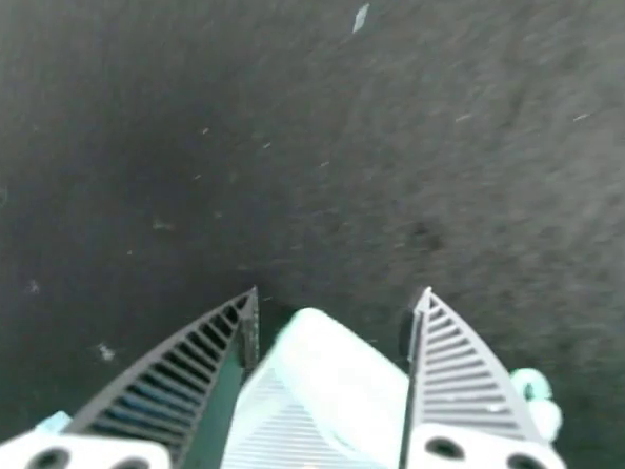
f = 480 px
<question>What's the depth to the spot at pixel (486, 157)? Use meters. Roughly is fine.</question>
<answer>0.18</answer>
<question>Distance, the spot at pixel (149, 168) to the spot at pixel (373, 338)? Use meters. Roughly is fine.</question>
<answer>0.11</answer>
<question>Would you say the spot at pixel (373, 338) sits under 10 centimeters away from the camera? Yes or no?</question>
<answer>no</answer>
